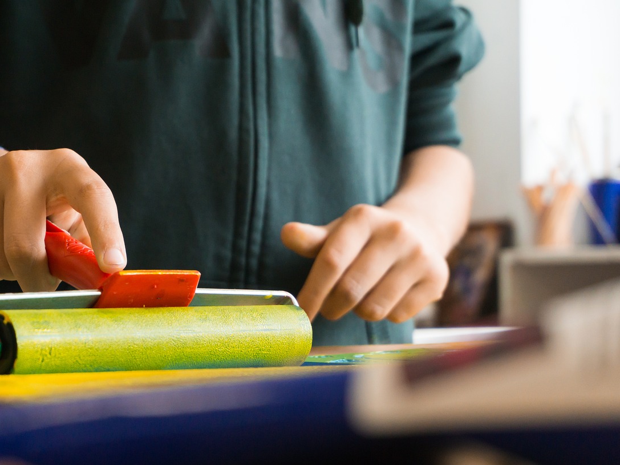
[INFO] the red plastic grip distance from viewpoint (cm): 51.0
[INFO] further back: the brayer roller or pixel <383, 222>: pixel <383, 222>
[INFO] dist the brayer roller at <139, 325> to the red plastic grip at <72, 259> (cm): 7.4
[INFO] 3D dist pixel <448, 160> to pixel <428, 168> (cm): 2.4
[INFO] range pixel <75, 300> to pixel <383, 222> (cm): 24.8
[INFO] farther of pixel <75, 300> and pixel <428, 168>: pixel <428, 168>
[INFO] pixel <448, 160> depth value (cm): 82.9
